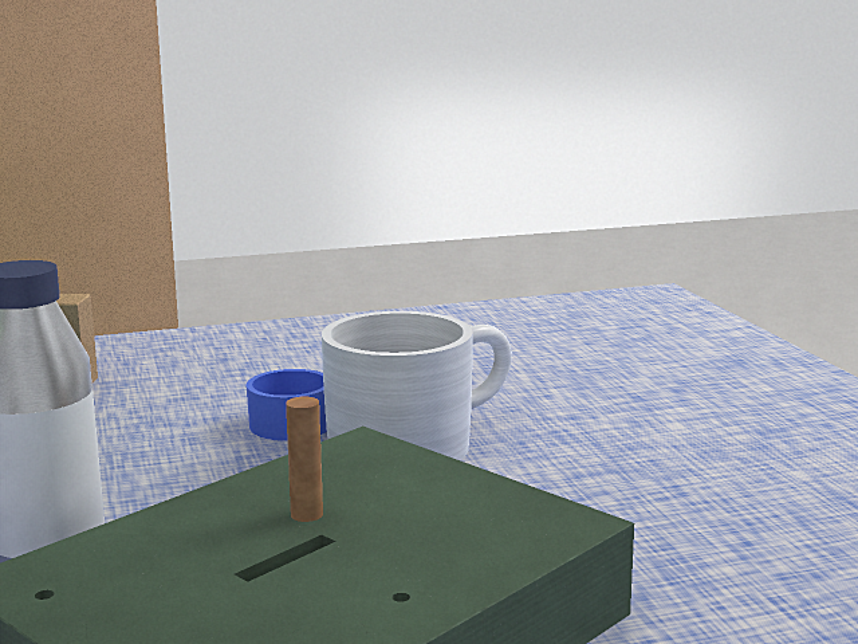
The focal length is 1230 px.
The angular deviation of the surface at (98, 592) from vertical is 90 degrees.
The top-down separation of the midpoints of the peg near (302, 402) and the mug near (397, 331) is 17.1 centimetres.
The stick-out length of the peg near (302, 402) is 4.8 centimetres.
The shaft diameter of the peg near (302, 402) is 1.3 centimetres.
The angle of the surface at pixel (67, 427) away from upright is 0 degrees.
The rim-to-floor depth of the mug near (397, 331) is 5.7 centimetres.
